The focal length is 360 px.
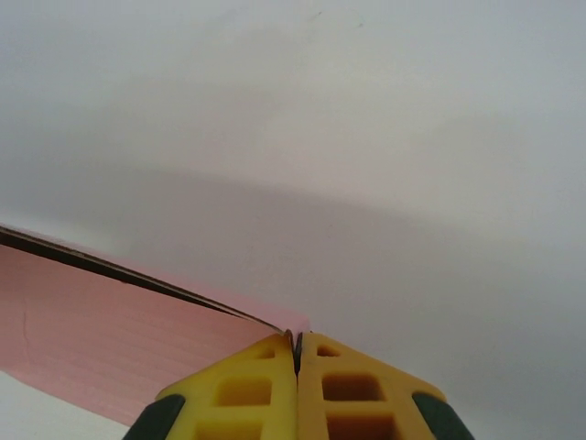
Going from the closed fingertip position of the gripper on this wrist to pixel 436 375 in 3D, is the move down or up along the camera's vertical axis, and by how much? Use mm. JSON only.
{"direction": "down", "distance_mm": 48}

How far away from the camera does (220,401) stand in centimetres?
6.8

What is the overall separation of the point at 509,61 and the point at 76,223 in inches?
13.44

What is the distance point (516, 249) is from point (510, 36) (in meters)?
0.181

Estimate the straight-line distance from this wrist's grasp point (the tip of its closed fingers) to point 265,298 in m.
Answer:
0.123

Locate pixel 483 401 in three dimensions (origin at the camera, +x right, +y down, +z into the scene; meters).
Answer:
(0.098, 0.094, 0.183)

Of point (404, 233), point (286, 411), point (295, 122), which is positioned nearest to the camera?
point (286, 411)

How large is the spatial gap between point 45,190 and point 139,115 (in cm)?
8.9

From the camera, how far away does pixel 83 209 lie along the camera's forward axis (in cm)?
25.4

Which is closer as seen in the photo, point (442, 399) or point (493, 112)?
point (442, 399)

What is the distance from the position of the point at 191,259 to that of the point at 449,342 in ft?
0.526

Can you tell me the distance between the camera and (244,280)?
221 mm

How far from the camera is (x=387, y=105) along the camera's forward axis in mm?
264

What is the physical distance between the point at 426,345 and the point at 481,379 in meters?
0.031

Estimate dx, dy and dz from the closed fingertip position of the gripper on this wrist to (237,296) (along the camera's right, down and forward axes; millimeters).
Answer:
(-36, 11, 123)

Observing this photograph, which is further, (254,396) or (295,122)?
(295,122)

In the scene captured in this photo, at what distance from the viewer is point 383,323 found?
0.666ft

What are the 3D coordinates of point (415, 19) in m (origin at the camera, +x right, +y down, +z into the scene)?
(0.101, -0.168, 0.298)

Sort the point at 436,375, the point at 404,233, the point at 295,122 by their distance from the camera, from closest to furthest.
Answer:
the point at 436,375, the point at 404,233, the point at 295,122

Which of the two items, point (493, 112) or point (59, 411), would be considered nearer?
point (59, 411)

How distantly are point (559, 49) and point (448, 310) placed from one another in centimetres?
22.6

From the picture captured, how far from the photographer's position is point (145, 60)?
0.309 metres

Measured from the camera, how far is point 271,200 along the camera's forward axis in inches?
9.52

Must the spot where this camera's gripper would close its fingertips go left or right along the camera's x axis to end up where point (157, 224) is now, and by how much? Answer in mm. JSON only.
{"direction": "left", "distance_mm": 95}

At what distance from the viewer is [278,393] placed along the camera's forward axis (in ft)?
0.213

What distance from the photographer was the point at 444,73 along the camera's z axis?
0.272 metres

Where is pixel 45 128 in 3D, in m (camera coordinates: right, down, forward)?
(-0.204, -0.074, 0.289)
